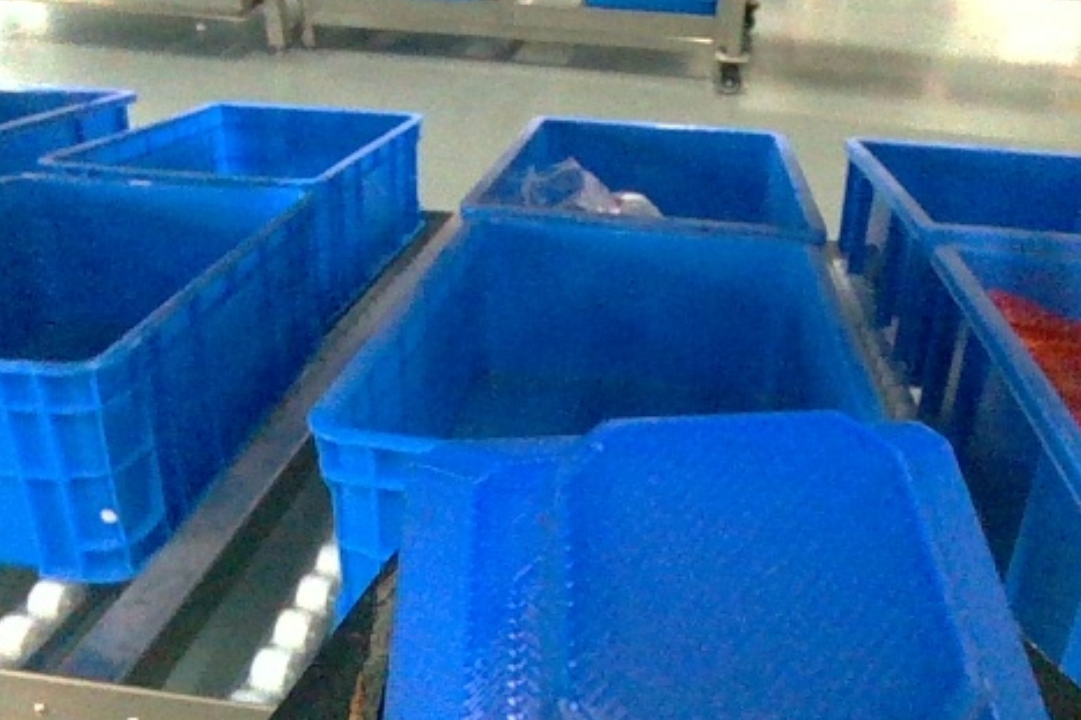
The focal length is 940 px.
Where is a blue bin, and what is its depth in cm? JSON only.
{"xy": [653, 684], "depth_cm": 6.0}
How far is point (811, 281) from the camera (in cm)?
76.7
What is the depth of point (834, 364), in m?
0.645
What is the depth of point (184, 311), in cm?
64.3
